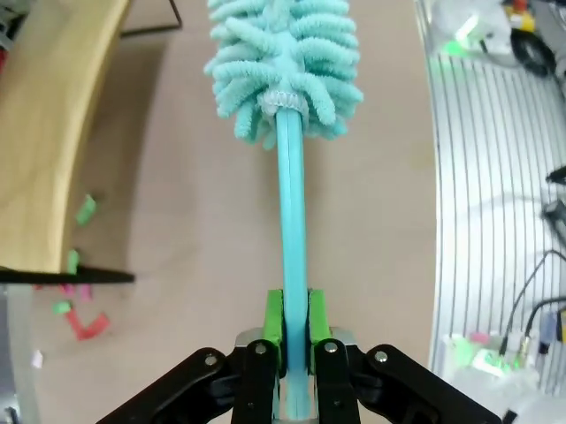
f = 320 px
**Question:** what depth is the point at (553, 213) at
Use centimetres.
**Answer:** 52 centimetres

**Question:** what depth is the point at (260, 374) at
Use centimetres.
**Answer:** 9 centimetres

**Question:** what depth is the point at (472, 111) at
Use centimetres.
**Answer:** 58 centimetres

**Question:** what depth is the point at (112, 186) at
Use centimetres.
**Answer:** 41 centimetres

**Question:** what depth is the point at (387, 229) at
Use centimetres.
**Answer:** 40 centimetres

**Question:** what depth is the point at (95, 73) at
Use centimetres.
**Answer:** 26 centimetres

